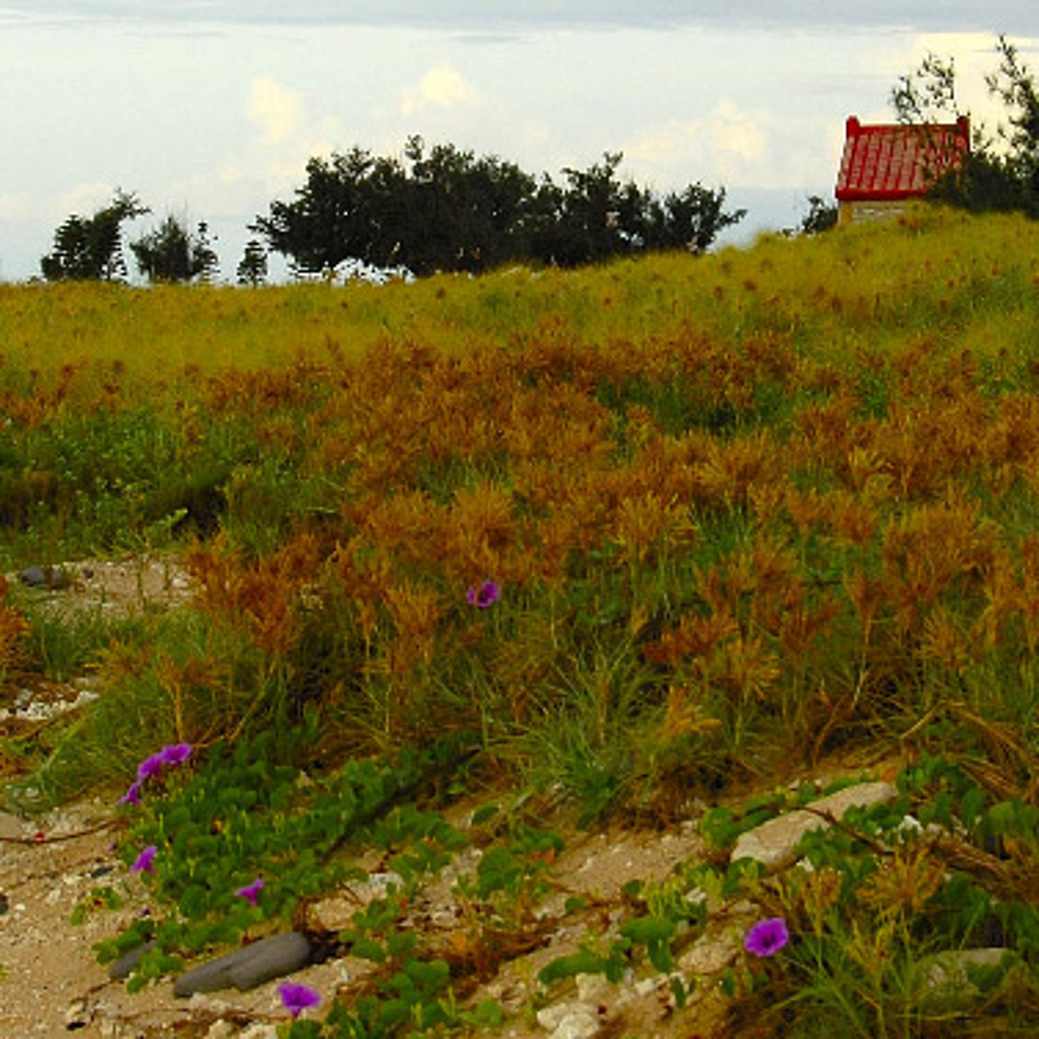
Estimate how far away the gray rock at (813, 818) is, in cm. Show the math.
Opposite edges: (733, 860), (891, 783)
Real size ≈ 33.2 cm
Size in the image = √((891 − 733)² + (860 − 783)²) = 176 px
Focal length ≈ 2030 px
Depth = focal length × real size ÷ size in the image = 2030 × 33.2 ÷ 176 = 382.9 cm
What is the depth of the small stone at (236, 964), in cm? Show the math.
Opposite edges: (175, 994), (315, 942)
Real size ≈ 30.0 cm
Size in the image = √((315 − 175)² + (994 − 942)²) = 149 px
Depth = focal length × real size ÷ size in the image = 2030 × 30.0 ÷ 149 = 408.7 cm
